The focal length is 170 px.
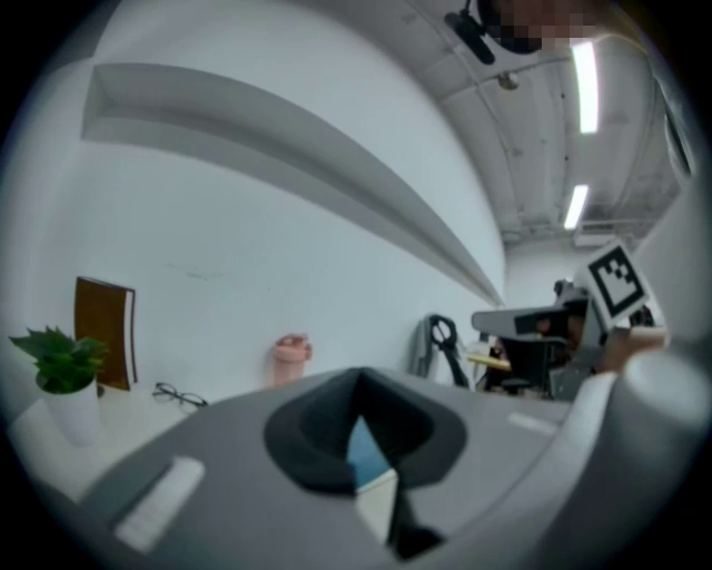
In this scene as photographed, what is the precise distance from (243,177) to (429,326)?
0.91 m

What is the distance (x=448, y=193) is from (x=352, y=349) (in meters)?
0.92

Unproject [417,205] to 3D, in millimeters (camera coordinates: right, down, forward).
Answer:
(249, -326, 625)

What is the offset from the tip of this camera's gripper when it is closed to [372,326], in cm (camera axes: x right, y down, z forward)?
(5.0, 10.4, 51.0)

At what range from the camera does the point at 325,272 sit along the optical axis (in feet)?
1.65

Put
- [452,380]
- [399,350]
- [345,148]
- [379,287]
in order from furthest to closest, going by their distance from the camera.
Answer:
[452,380] > [399,350] > [379,287] > [345,148]

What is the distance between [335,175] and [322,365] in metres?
0.63

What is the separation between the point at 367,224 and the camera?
610mm

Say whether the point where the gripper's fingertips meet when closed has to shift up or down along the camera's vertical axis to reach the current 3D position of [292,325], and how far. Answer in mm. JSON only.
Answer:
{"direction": "down", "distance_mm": 58}

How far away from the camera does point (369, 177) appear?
0.52 metres

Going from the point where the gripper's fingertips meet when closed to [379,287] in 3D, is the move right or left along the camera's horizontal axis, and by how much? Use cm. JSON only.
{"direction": "right", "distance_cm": 8.2}

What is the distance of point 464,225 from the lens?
926 millimetres

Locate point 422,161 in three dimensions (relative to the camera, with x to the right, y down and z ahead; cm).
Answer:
(28.6, -54.0, 61.0)

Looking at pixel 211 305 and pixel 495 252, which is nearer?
pixel 211 305

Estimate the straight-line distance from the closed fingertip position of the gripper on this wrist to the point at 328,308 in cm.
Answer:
41.0

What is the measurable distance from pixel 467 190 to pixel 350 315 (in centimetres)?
136.8

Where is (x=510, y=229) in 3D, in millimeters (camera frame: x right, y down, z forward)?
(3302, -1191, 2771)

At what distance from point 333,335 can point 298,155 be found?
1.912ft

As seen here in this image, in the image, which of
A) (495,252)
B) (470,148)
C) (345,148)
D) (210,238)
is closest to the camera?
(210,238)

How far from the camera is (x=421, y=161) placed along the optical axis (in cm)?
60.3

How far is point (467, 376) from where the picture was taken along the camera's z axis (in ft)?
1.91

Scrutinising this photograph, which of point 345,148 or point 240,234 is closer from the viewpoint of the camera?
point 240,234

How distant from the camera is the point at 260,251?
0.39m

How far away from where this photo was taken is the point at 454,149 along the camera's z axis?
1.03m

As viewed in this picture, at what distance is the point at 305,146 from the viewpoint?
40.3 centimetres

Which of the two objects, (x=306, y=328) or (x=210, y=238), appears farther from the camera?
(x=306, y=328)

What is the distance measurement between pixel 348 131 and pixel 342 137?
2.5 cm
